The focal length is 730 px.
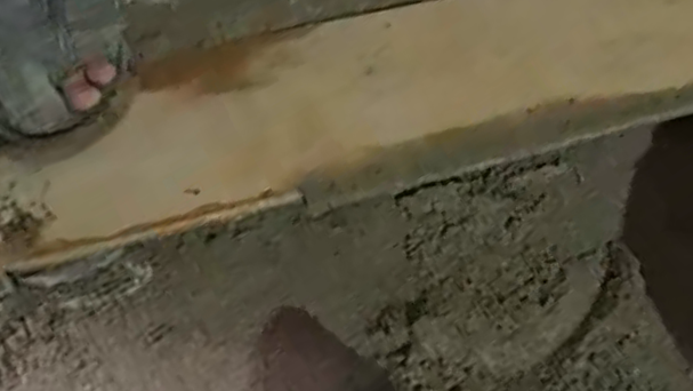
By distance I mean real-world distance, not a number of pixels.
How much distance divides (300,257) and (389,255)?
5.2 centimetres

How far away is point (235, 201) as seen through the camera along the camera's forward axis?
0.439 meters

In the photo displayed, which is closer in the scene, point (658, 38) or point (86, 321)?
point (86, 321)

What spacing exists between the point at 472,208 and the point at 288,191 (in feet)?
0.367

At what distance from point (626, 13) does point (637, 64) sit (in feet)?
0.178

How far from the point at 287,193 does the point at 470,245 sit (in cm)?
11.3

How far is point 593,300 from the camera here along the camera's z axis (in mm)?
430

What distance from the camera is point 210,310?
1.405 ft

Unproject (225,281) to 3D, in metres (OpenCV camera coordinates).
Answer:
(-0.069, 0.048, 0.437)

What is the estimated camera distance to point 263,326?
42.2cm

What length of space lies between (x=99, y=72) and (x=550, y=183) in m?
0.295

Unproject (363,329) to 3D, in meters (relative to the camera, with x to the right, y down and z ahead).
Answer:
(0.010, 0.072, 0.416)

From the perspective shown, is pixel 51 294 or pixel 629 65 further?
pixel 629 65

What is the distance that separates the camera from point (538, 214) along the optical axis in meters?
0.452

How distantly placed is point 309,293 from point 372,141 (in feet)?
0.327

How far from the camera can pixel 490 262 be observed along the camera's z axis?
0.438m

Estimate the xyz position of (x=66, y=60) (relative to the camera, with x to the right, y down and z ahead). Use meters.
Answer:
(-0.174, -0.086, 0.461)

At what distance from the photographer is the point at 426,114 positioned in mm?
472

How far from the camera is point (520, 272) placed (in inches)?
17.16

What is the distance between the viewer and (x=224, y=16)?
54.0 cm
